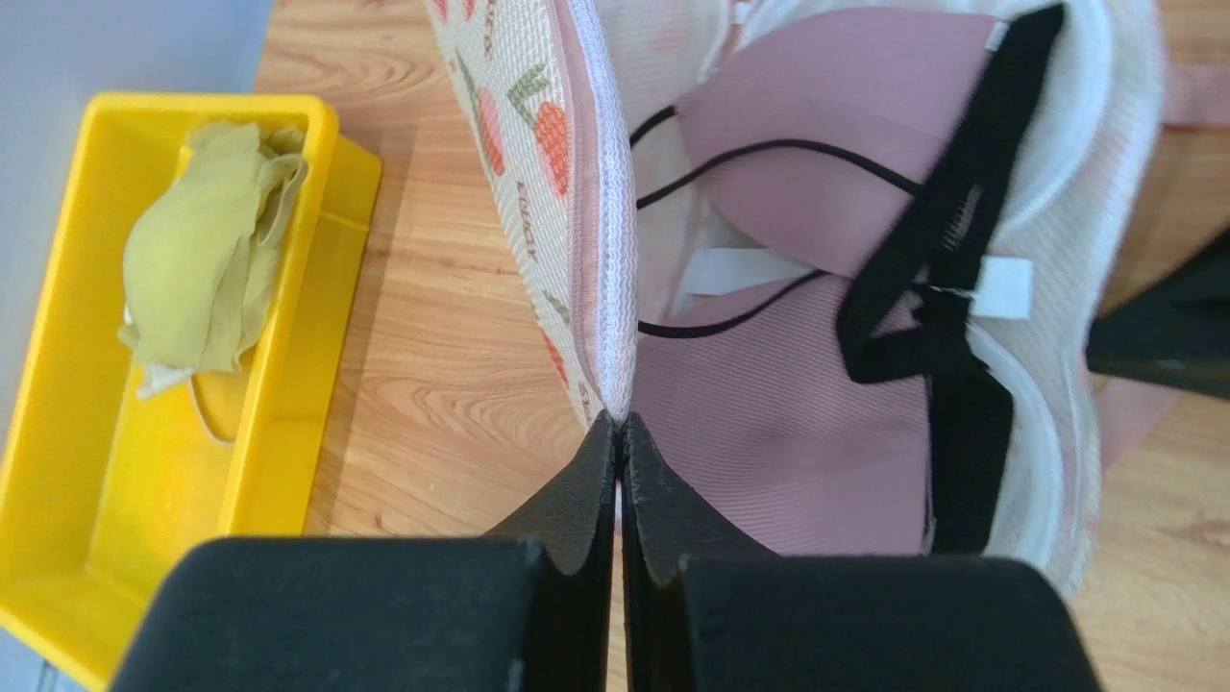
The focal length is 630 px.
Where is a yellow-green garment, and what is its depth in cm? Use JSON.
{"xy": [202, 260], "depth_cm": 33.6}
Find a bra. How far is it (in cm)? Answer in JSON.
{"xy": [809, 419], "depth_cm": 27.5}
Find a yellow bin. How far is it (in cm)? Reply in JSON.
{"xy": [86, 477], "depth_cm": 47.3}
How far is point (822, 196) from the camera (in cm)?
27.4
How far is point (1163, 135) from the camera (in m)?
0.245
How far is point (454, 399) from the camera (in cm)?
36.6
